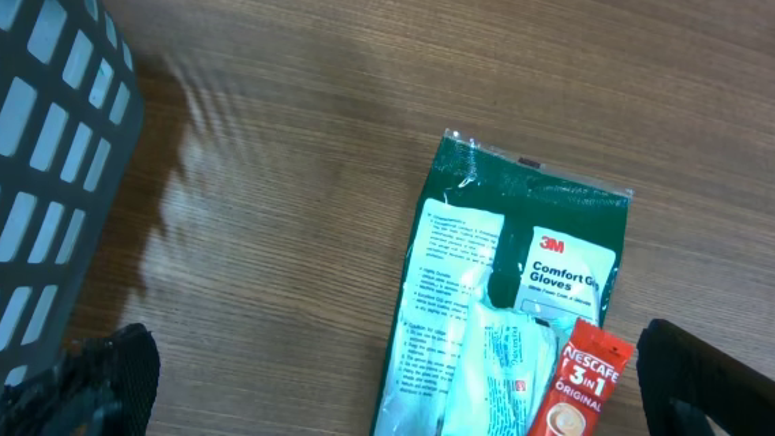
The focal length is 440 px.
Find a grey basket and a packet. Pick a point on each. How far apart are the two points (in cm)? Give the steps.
Grey basket: at (57, 104), depth ≈ 17.6 cm
Packet: at (595, 354), depth ≈ 23.2 cm
Gap across the image ≈ 26.9 cm
Depth gap = 23.2 - 17.6 = 5.6 cm
Total distance = √(gap across the image² + depth gap²) = √(26.9² + 5.6²) = 27.5 cm
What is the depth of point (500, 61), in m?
0.33
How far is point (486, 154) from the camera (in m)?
0.30
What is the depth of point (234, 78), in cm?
29.5
